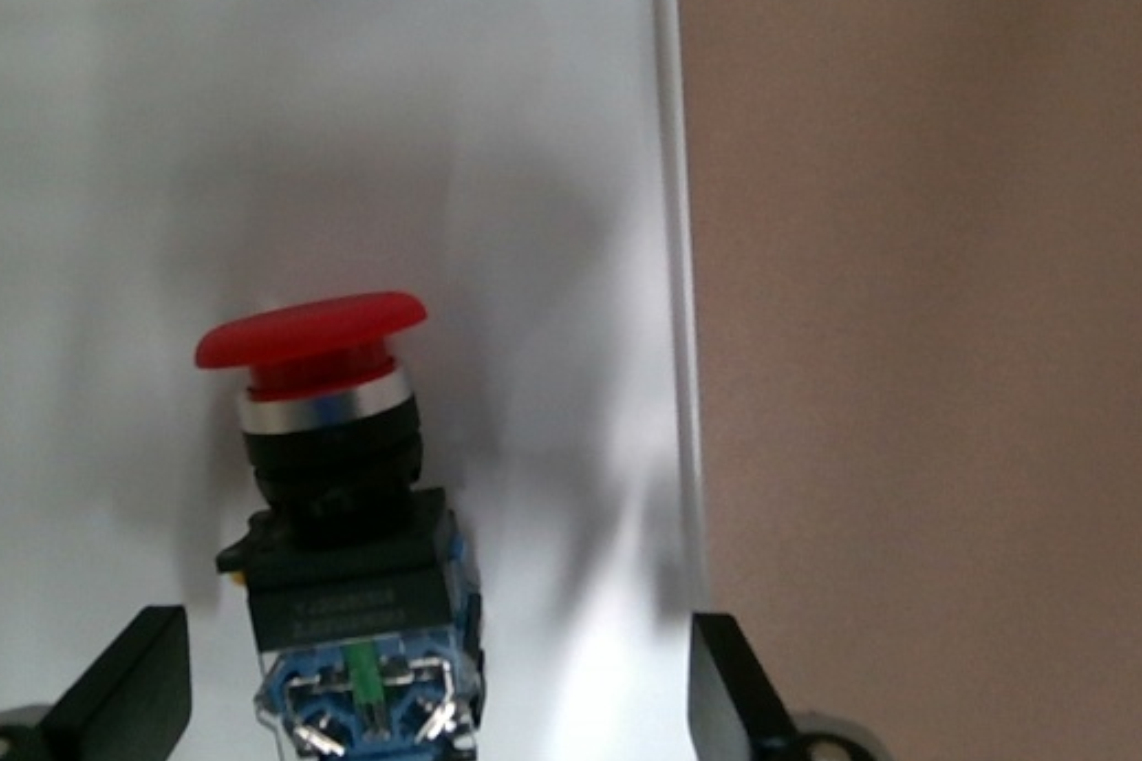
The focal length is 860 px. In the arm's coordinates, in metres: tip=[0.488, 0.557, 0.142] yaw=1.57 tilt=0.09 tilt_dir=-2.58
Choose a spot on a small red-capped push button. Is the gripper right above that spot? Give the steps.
Small red-capped push button: pixel (309, 351)
Spot straight below the gripper: (447, 634)
Error right in the image ≈ -0.020 m
Error up in the image ≈ 0.056 m
Image right, in the arm's axes = (cos(yaw), sin(yaw)) = (cos(1.57), sin(1.57)) = (0.001, 1.000)
Image up, in the arm's axes = (-sin(yaw), cos(yaw)) = (-1.000, 0.001)
Move = error right * image right + error up * image up = -0.020 * (0.001, 1.000) + 0.056 * (-1.000, 0.001) = (-0.056, -0.020) m
Target = tip + move = (0.488, 0.557) + (-0.056, -0.020) = (0.432, 0.537) m
Distance to move = sqrt((-0.056)^2 + (-0.020)^2) = 0.059 m
Lined up (within 0.02 m)? 0.059 >= 0.02, so no
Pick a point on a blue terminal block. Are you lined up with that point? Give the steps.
Blue terminal block: pixel (353, 567)
Spot straight below the gripper: (447, 634)
Error right in the image ≈ -0.014 m
Error up in the image ≈ 0.019 m
Image right, in the arm's axes = (cos(yaw), sin(yaw)) = (cos(1.57), sin(1.57)) = (0.001, 1.000)
Image up, in the arm's axes = (-sin(yaw), cos(yaw)) = (-1.000, 0.001)
Move = error right * image right + error up * image up = -0.014 * (0.001, 1.000) + 0.019 * (-1.000, 0.001) = (-0.019, -0.014) m
Target = tip + move = (0.488, 0.557) + (-0.019, -0.014) = (0.469, 0.543) m
Distance to move = sqrt((-0.019)^2 + (-0.014)^2) = 0.024 m
Lined up (within 0.02 m)? 0.024 >= 0.02, so no
